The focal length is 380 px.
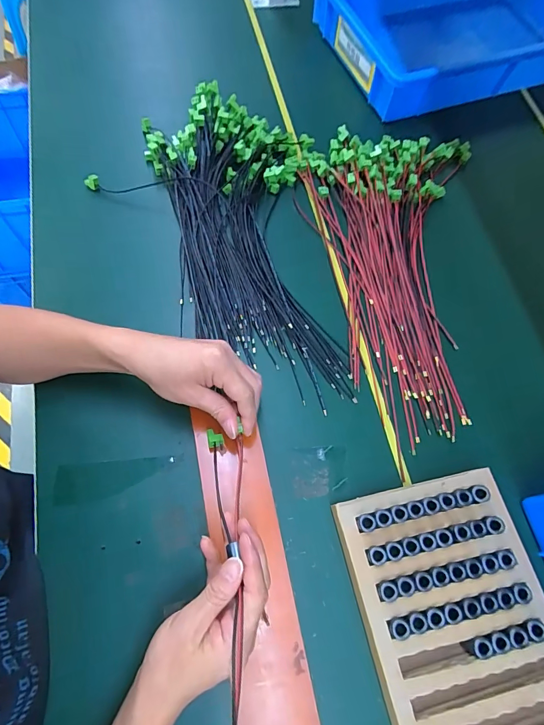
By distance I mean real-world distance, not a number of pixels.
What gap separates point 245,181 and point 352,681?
2.026 ft

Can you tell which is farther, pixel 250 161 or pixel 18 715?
pixel 250 161

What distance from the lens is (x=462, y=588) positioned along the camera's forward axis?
0.352 m

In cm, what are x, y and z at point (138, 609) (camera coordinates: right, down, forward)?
(-13.3, 24.7, 34.7)

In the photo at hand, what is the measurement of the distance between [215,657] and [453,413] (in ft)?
1.185

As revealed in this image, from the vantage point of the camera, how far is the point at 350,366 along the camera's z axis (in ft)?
1.555

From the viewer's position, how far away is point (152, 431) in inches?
16.53

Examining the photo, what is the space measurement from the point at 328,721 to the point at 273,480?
22.3 centimetres

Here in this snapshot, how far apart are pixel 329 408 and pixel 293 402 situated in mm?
43

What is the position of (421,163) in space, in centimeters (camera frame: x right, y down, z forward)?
(22.1, -29.0, 61.3)

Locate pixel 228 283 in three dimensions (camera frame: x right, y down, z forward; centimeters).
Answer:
(-5.9, -9.7, 50.4)

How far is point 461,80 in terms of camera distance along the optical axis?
652mm

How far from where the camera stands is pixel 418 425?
17.85 inches

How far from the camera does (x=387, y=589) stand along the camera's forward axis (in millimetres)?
346

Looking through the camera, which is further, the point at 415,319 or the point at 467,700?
the point at 415,319

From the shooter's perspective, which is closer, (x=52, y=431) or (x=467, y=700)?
(x=467, y=700)

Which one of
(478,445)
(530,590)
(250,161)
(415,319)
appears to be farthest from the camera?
(250,161)

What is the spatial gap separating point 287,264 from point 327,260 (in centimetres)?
5.6

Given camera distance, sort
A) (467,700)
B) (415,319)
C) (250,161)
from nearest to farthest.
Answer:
(467,700) < (415,319) < (250,161)

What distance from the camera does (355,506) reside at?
0.383 metres

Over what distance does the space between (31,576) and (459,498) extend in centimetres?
43.6

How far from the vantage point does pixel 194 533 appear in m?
0.380

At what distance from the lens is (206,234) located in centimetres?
53.2
